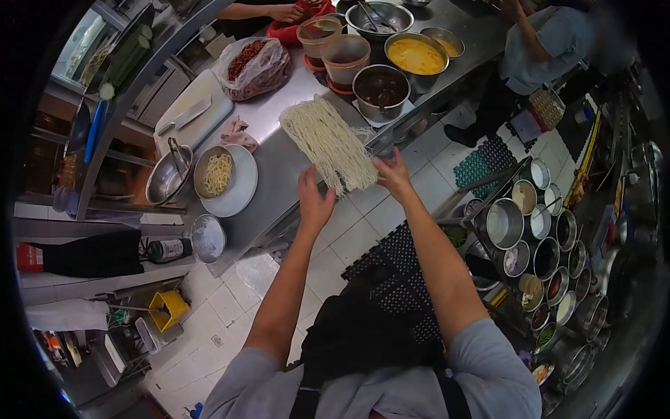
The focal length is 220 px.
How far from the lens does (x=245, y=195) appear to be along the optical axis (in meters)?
0.593

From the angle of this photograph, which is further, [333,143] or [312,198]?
[333,143]

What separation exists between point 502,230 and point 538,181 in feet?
0.805

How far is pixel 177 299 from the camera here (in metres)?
1.452

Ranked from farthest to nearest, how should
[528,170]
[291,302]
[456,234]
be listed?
1. [456,234]
2. [528,170]
3. [291,302]

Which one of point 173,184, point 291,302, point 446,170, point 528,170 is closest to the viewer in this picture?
point 291,302

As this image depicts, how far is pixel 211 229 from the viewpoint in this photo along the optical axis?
0.668 m

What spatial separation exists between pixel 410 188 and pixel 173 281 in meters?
2.033

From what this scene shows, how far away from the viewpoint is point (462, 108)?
1.307m

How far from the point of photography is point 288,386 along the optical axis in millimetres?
202

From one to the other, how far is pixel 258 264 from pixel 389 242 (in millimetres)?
825

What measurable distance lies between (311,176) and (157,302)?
1851 millimetres

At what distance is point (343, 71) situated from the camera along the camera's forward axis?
0.525 m

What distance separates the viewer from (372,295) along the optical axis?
1323 mm

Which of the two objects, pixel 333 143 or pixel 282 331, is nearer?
pixel 282 331

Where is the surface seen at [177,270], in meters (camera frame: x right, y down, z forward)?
(-1.357, 0.506, 1.459)

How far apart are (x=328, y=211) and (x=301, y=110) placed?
0.348m

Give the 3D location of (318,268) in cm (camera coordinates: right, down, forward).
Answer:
(-11.5, 40.3, 144.6)

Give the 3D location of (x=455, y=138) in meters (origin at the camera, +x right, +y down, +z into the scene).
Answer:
(0.859, -0.518, 1.328)

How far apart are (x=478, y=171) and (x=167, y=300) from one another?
8.817 feet

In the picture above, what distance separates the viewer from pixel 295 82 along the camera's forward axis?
0.665m

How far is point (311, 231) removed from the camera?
48.3 cm

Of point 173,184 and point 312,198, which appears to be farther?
point 173,184
